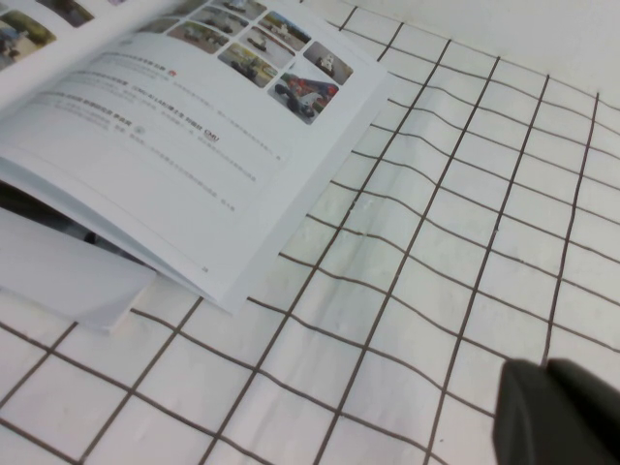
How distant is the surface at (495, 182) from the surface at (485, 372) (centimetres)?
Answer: 16.0 centimetres.
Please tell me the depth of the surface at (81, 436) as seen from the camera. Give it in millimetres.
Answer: 270 millimetres.
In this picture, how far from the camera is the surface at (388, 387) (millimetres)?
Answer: 312 millimetres.
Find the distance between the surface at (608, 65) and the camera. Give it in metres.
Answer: 0.514 metres.
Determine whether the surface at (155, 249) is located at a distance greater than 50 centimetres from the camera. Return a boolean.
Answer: False
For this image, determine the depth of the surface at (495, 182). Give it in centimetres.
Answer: 43.1 centimetres.
